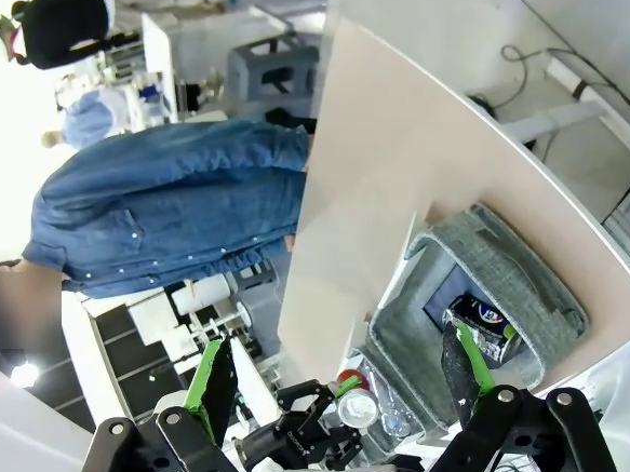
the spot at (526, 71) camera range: 111.8 centimetres.
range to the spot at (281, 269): 372.2 centimetres.
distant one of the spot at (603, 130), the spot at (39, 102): The spot at (39, 102).
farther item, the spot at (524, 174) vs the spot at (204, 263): The spot at (204, 263).
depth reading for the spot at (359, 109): 61.2 centimetres.
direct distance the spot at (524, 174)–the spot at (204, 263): 77.2 centimetres.
